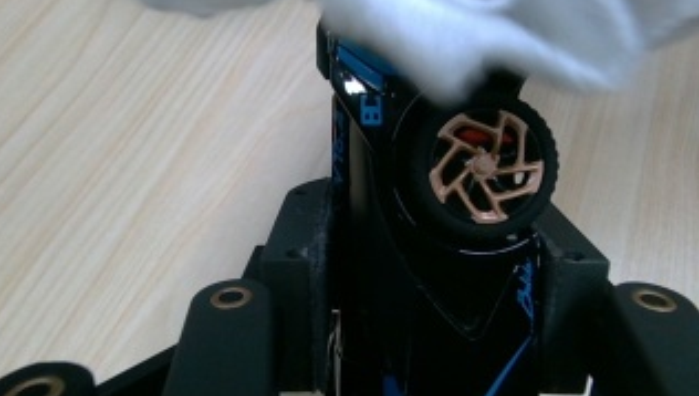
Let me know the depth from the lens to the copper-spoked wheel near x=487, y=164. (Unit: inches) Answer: 2.7 inches
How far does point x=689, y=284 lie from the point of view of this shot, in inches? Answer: 6.6 inches
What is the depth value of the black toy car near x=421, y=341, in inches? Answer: 3.0 inches
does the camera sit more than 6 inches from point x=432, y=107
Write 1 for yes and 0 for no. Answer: 0
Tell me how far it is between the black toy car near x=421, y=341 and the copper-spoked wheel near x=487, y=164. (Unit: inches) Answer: 1.2 inches
